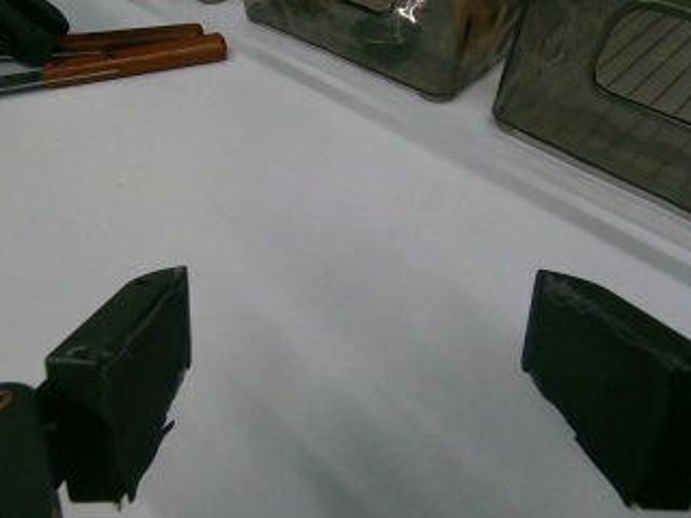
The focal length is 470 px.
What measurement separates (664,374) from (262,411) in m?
0.098

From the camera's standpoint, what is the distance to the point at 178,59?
24.5cm

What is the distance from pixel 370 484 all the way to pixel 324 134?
0.479 ft

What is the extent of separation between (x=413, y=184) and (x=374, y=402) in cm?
9.2

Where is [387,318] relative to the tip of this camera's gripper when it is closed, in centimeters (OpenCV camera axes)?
(1.3, 1.1, 4.0)

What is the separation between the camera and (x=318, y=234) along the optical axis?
6.89 inches

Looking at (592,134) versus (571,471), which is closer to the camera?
(571,471)

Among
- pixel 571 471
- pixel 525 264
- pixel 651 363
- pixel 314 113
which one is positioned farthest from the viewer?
pixel 314 113

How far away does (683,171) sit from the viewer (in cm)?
17.3

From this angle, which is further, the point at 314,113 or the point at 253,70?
the point at 253,70

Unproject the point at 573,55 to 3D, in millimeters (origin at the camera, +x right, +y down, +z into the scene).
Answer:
(81, -73, 174)

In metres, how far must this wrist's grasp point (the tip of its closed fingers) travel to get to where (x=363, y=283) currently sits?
0.048

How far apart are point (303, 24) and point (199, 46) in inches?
2.25

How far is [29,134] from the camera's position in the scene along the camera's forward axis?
21.5 cm

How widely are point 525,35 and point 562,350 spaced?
0.140 metres

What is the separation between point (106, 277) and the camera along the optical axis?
0.532 feet

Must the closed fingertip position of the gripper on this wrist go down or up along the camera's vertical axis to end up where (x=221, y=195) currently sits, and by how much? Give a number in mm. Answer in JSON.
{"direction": "up", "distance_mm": 35}

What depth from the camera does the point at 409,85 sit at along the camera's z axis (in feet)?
0.757

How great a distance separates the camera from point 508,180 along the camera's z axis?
7.57 inches

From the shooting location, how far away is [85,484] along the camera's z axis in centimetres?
6.4

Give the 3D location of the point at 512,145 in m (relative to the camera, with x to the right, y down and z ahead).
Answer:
(0.071, -0.049, 0.206)

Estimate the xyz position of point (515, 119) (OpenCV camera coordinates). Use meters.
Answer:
(0.071, -0.059, 0.205)

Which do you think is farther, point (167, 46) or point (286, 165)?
point (167, 46)

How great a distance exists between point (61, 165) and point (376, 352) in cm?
16.4

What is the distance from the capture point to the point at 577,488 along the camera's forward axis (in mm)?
122

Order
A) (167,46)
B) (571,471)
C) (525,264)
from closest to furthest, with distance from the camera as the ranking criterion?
(571,471), (525,264), (167,46)

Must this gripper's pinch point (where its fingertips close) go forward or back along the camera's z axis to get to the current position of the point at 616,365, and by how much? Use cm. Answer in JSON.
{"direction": "back", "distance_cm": 3.6}
